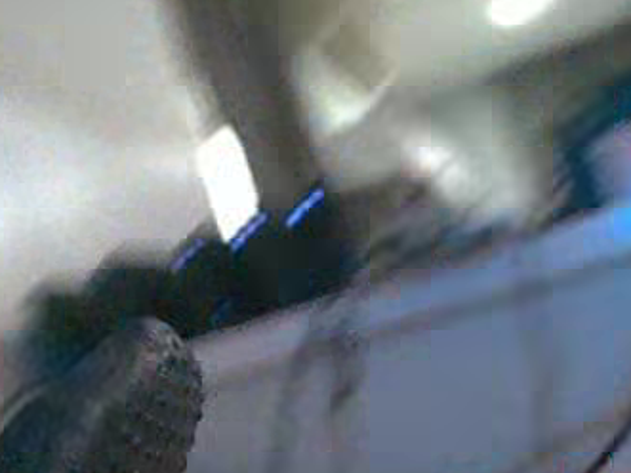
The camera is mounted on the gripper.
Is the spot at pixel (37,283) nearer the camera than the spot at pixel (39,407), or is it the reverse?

The spot at pixel (39,407).

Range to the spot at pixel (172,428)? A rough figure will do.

4 inches.

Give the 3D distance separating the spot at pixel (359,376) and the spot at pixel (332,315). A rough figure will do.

2 inches.

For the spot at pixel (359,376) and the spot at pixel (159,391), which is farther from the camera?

The spot at pixel (359,376).

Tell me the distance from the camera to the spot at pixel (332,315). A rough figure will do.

23 inches.

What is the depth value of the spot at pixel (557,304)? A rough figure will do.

21 inches.

